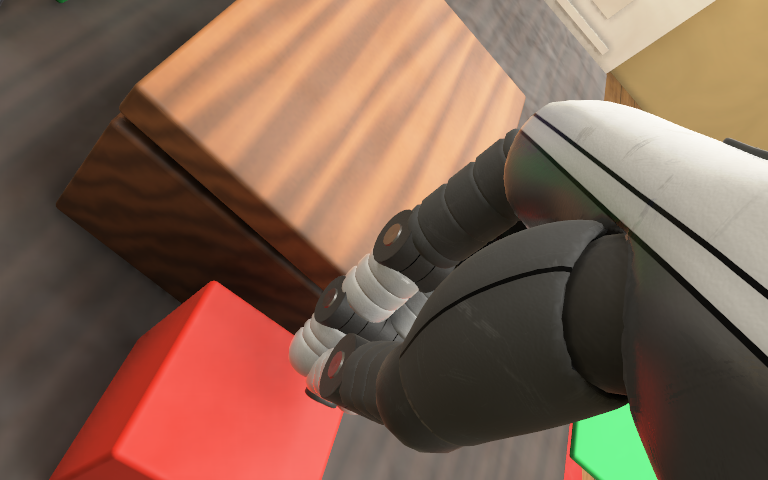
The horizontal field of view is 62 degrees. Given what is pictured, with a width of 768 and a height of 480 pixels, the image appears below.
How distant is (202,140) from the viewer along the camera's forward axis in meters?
0.192

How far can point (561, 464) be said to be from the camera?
36.8 cm

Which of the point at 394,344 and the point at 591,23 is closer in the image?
the point at 394,344

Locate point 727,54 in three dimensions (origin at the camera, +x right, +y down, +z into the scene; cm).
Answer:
(165.6, -89.4, 305.9)

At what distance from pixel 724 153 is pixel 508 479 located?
11.12 inches

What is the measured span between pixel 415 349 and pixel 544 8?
0.644 m

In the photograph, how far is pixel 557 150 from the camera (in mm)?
111

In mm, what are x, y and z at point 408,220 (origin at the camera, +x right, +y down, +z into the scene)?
(6, -5, 156)

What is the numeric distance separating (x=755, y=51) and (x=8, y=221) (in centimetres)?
348.8

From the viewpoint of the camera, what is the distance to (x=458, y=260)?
154 mm

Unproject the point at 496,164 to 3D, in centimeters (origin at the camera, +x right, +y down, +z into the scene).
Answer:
(2.5, -1.7, 13.9)

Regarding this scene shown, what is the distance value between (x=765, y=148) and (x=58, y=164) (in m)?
3.746

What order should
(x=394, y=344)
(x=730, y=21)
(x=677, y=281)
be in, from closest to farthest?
(x=677, y=281)
(x=394, y=344)
(x=730, y=21)

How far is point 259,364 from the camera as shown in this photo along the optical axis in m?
0.194

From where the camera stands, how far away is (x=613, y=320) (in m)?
0.080

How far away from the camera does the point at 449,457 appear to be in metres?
0.313

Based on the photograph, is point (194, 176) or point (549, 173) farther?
point (194, 176)

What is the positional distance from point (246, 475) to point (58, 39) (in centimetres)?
20.1

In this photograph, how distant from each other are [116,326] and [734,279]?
0.709 ft

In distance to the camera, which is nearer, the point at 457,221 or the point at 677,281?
the point at 677,281

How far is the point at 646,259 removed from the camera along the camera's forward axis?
76 mm

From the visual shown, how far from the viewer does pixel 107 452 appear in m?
0.160

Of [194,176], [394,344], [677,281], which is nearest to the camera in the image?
[677,281]
